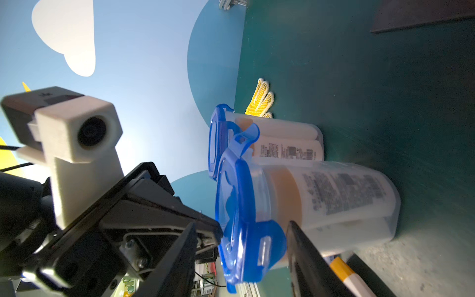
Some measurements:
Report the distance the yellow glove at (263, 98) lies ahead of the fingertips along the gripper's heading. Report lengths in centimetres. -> 34.9 cm
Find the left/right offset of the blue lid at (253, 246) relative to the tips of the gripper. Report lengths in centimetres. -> 0.8 cm right
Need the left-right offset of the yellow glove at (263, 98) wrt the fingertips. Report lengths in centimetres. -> 5.9 cm right
